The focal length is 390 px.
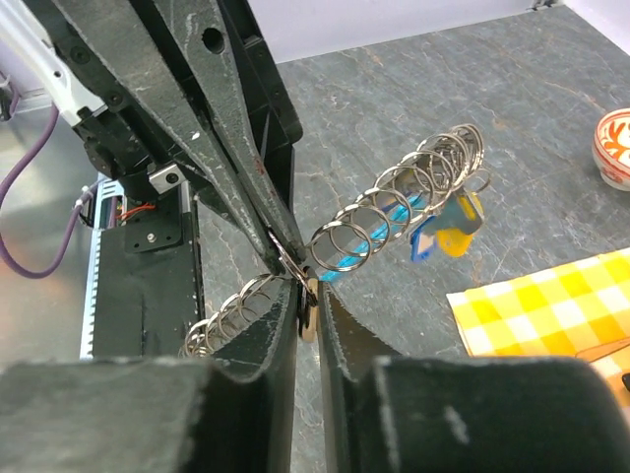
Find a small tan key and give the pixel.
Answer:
(307, 308)

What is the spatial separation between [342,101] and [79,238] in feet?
1.386

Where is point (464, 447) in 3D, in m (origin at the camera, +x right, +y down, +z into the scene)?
(0.012, 0.016, 0.030)

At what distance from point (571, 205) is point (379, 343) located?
1.571 feet

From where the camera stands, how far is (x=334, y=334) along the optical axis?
95 mm

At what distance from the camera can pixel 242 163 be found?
0.425 ft

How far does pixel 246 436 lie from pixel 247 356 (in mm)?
27

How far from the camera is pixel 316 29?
707mm

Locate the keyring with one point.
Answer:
(394, 211)

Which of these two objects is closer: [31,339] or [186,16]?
[186,16]

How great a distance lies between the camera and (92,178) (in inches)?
21.62

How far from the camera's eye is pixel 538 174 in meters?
0.490

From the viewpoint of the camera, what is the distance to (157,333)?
411mm

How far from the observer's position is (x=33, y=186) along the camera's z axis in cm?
54.9

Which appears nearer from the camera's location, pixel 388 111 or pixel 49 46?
pixel 49 46

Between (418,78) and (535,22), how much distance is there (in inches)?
10.56

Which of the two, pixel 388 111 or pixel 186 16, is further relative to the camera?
pixel 388 111

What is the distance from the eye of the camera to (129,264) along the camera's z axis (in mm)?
460

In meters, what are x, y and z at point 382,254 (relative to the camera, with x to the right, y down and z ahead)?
(0.080, 0.020, 0.444)
